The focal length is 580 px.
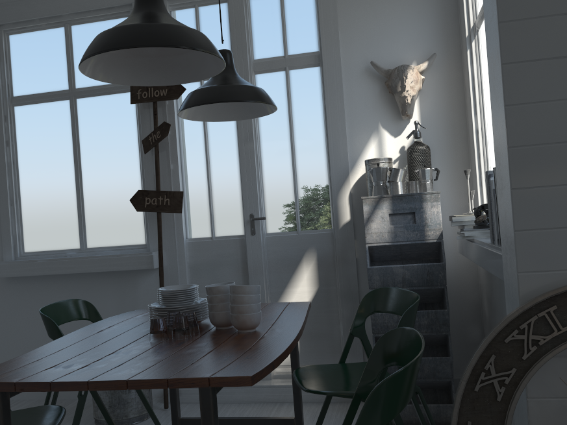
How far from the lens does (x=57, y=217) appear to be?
5.04m

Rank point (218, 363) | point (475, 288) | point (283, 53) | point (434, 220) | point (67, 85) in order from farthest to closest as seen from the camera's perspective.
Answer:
point (67, 85)
point (283, 53)
point (475, 288)
point (434, 220)
point (218, 363)

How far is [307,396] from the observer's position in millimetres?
4387

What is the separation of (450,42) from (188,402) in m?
3.45

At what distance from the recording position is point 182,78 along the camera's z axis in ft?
9.54

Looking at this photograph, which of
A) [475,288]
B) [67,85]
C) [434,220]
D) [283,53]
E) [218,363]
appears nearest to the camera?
[218,363]

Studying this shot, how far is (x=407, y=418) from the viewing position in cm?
376

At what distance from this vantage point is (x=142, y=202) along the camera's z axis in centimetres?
459

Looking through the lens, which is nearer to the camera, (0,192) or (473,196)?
(473,196)

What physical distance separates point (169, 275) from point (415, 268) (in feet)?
6.86

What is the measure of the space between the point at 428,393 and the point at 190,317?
240 inches

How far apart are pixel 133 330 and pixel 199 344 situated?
0.58 m

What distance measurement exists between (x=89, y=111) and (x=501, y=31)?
3822 millimetres

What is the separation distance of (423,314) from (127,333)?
1.90m

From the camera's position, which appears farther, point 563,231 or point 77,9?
point 77,9

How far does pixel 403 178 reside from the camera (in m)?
4.02

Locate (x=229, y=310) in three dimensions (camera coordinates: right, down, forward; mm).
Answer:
(-250, 455, 2665)

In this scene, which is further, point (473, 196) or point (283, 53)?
point (283, 53)

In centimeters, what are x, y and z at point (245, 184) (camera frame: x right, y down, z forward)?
(-30, -22, 464)

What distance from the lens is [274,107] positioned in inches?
151

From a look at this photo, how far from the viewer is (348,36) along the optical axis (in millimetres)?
4496

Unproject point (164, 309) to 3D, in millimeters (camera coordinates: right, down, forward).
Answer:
(-570, 464, 2750)

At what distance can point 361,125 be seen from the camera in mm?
4479
